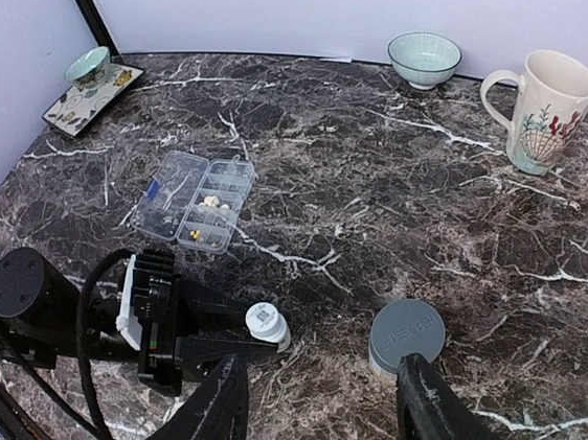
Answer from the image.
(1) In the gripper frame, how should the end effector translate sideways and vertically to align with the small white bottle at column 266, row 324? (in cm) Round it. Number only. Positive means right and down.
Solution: (-4, 11)
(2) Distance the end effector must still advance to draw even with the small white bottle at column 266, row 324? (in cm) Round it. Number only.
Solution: 12
